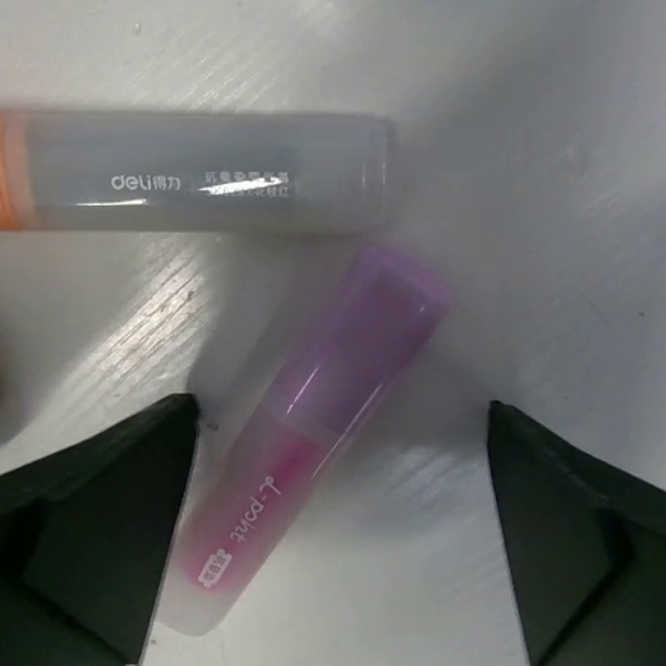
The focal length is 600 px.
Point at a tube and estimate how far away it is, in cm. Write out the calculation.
Location: (69, 171)
Edge pixels: (133, 230), (134, 115)
Size in pixels = √((134 − 133)² + (230 − 115)²) = 115 px
Physical size ≈ 2.4 cm
Distance = focal length × physical size / size in pixels = 600 × 2.4 / 115 = 12.5 cm
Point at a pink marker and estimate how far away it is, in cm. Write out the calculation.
Location: (383, 315)
Edge pixels: (254, 414), (327, 463)
Size in pixels = √((327 − 254)² + (463 − 414)²) = 88 px
Physical size ≈ 2.0 cm
Distance = focal length × physical size / size in pixels = 600 × 2.0 / 88 = 13.6 cm
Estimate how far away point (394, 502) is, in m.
0.160
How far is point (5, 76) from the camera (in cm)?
12.8
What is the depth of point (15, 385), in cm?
15.1
